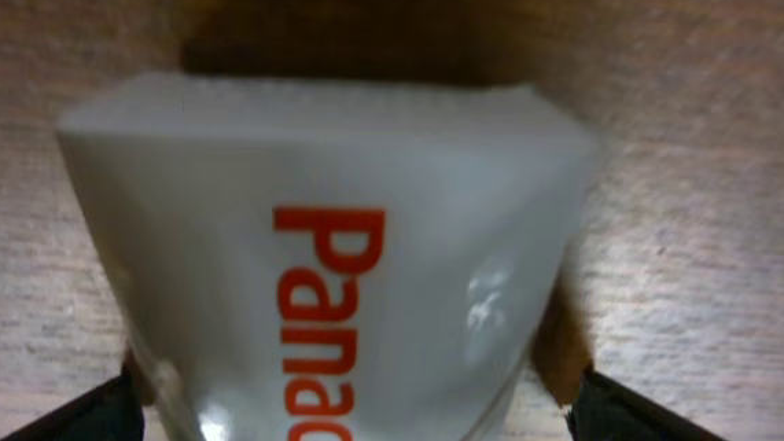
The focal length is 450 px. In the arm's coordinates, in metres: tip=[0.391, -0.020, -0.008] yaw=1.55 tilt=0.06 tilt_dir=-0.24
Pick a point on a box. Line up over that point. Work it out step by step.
Box: at (331, 267)
Spot straight below the gripper: (357, 384)
Error right in the image ≈ -0.003 m
Error up in the image ≈ 0.050 m
Image right, in the arm's axes = (cos(yaw), sin(yaw)) = (cos(1.55), sin(1.55)) = (0.021, 1.000)
Image up, in the arm's axes = (-sin(yaw), cos(yaw)) = (-1.000, 0.021)
Move = error right × image right + error up × image up = -0.003 × (0.021, 1.000) + 0.050 × (-1.000, 0.021) = (-0.050, -0.002) m
New position = tip + move = (0.391, -0.020) + (-0.050, -0.002) = (0.341, -0.022) m
Distance to move = √((-0.050)² + (-0.002)²) = 0.050 m
Lined up to begin with (within 0.02 m)? 0.050 ≥ 0.02, so no
